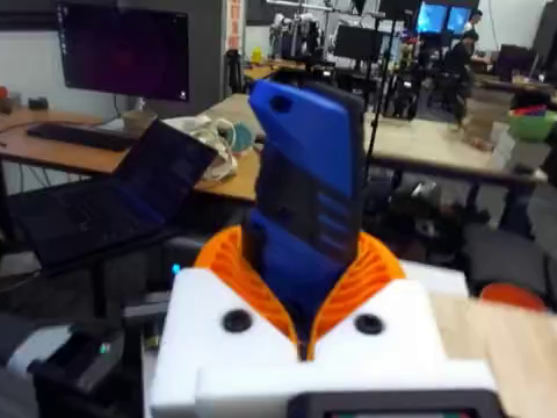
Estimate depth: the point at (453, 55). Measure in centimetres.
Roughly 542.0 centimetres.
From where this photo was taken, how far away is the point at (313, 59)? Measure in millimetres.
The camera is 3950 millimetres from the point at (313, 59).
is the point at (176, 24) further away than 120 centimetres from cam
yes
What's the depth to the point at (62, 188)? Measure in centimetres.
It's roughly 106.7 centimetres from the lens.
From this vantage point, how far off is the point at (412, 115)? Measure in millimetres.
Roughly 2850 millimetres from the viewpoint.
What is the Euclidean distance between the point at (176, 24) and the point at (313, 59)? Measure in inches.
About 97.4 inches, straight-line.
